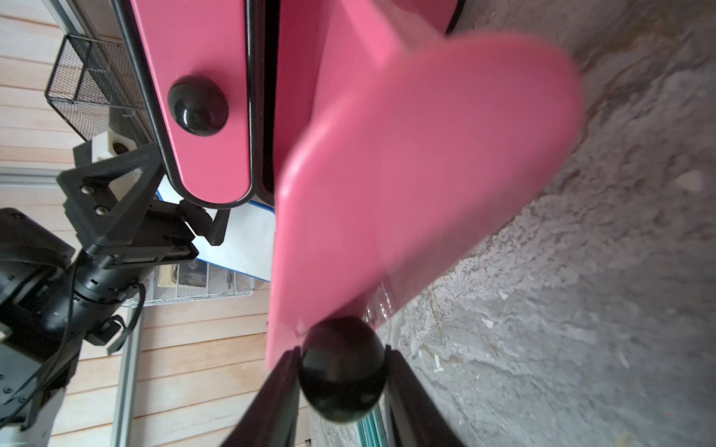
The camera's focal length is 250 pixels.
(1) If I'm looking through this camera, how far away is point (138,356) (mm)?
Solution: 634 mm.
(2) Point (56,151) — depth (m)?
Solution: 0.615 m.
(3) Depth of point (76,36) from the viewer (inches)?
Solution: 14.4 in.
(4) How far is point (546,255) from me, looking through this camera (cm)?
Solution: 11.4 cm.
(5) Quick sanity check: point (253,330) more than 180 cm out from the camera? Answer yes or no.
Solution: No.
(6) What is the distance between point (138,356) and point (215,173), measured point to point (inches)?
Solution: 27.9 in.
